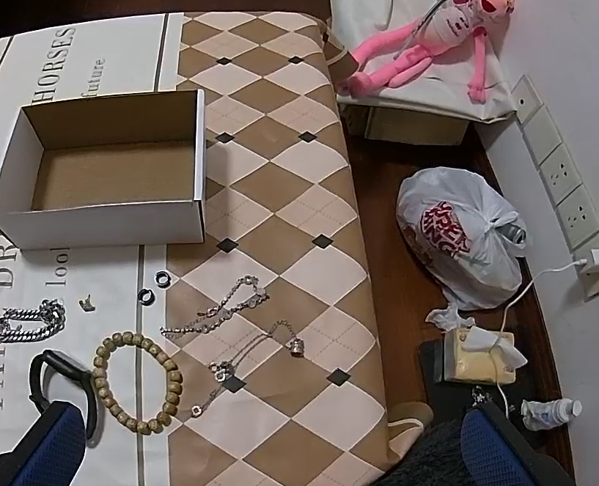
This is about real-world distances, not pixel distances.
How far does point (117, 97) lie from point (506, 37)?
80.8cm

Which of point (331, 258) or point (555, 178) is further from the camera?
point (555, 178)

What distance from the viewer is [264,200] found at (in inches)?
16.49

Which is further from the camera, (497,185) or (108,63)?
(497,185)

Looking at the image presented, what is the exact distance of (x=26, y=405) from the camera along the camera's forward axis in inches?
12.02

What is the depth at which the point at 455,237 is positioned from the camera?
29.41 inches

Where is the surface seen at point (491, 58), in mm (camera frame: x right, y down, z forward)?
(415, -401, 855)

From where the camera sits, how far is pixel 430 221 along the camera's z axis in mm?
783

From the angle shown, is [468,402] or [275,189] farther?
[468,402]

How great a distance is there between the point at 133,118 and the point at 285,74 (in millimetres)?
188

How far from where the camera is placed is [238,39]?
0.520 metres

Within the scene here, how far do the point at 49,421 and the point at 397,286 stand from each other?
33.09 inches

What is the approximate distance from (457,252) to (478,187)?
0.549ft

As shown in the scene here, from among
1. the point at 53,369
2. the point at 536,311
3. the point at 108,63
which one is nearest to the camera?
the point at 53,369

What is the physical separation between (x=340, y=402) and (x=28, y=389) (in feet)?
0.850

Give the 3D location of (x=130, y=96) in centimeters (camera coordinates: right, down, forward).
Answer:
(-14.9, -13.4, 37.3)

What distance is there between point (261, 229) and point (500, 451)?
33.3 cm

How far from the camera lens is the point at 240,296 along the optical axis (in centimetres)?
37.4

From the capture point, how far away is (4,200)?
330mm

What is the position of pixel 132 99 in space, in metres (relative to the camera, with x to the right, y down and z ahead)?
(-0.149, -0.133, 0.376)

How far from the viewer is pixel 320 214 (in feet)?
1.370

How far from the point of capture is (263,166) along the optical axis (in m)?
0.435

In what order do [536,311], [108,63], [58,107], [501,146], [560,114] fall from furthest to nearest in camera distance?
[501,146] → [536,311] → [560,114] → [108,63] → [58,107]
